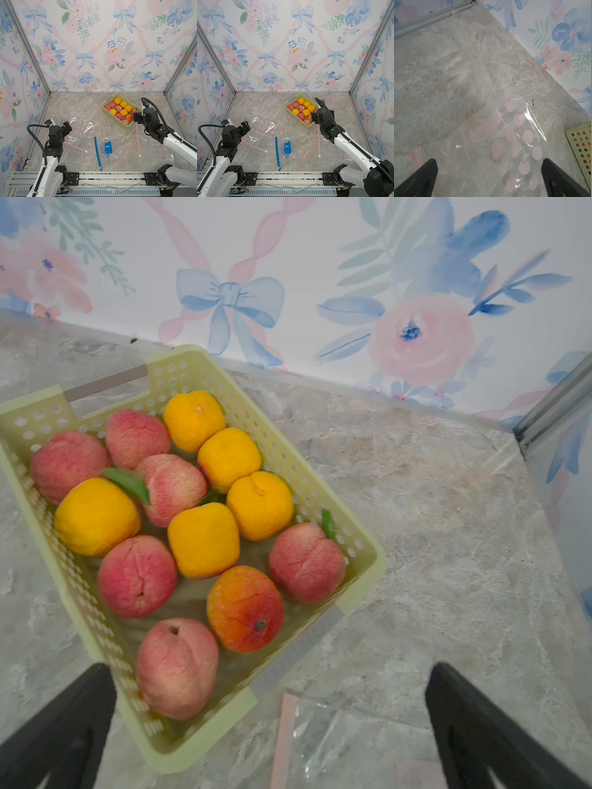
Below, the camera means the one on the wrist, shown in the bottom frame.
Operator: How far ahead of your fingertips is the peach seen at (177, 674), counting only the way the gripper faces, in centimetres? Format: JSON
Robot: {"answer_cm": 9.1}
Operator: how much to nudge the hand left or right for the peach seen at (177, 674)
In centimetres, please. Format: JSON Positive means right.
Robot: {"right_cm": -6.9}
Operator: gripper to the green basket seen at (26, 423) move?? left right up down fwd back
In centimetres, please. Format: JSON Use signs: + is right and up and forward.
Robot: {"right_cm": -22.3, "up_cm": 0.8, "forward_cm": 22.5}
